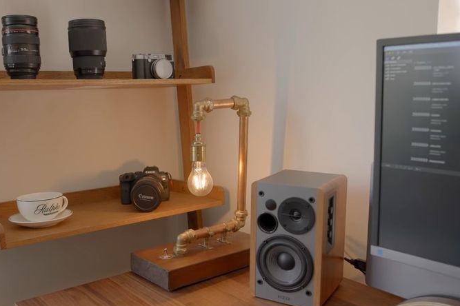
- real length of the white teacup at x=41, y=205: 0.11 meters
- true width of the dslr camera at x=145, y=188: 0.12 meters
- the white saucer at x=40, y=223 longest visible dimension: 0.14 meters
- the black zoom lens at x=21, y=46 measured length: 0.14 meters
